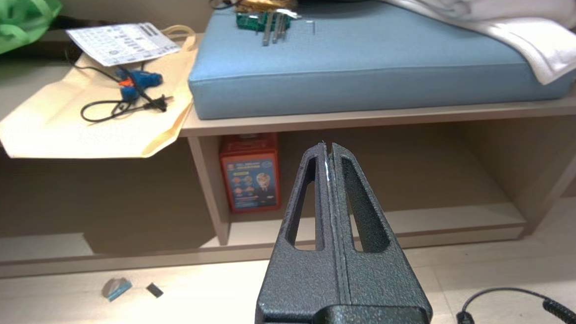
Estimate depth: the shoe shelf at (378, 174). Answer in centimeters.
I'd say 96.5 cm.
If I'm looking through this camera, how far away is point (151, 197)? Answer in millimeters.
I'd estimate 934 mm.
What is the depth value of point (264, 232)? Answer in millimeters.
It's roughly 828 mm from the lens.
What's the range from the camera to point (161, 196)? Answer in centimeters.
Estimated at 93.5 cm.
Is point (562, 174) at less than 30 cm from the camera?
nope
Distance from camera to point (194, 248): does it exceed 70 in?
nope
